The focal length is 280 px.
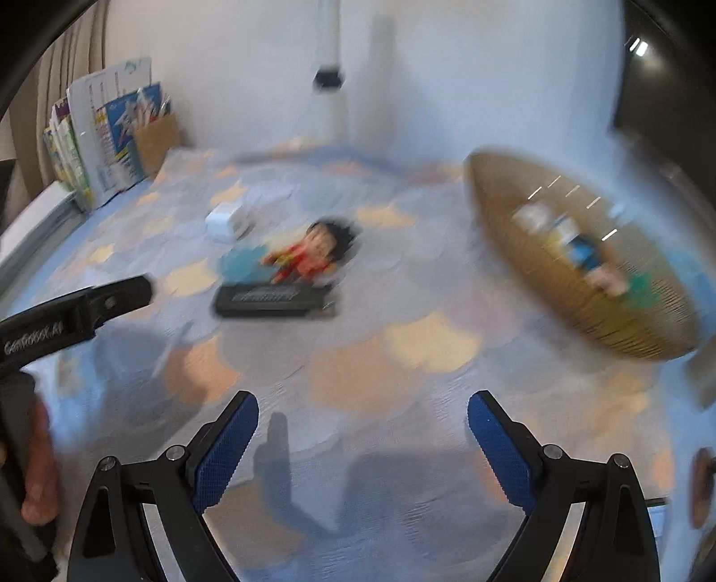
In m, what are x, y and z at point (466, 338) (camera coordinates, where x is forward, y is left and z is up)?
(0.163, -0.066, -0.015)

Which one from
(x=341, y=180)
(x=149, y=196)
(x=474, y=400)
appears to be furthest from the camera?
(x=149, y=196)

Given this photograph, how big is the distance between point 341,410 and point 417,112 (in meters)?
0.385

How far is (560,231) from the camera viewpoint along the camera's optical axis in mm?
224

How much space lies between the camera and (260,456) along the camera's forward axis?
0.115 metres

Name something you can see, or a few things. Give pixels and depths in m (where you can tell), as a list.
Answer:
- black rectangular bar [274,299]: 0.166 m
- white lamp post [330,67]
- gold ribbed bowl [577,287]: 0.107 m
- small red-clothed figurine [314,254]: 0.186 m
- white charger cube [226,223]: 0.210 m
- brown pen holder [158,137]: 0.327 m

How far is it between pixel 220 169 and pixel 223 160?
1.6 cm

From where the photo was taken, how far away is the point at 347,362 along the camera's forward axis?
151mm

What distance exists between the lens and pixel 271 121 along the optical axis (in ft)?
1.185

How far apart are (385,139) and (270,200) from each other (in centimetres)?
21.6

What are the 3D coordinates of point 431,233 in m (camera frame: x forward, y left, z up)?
(0.237, -0.064, 0.073)

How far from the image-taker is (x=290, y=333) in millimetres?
163

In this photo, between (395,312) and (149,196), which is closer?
(395,312)

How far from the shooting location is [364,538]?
91mm

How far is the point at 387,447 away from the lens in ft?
0.396

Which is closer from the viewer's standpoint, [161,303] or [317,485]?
[317,485]

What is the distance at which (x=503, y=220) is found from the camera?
137 millimetres

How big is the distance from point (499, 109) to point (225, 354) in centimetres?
42.1
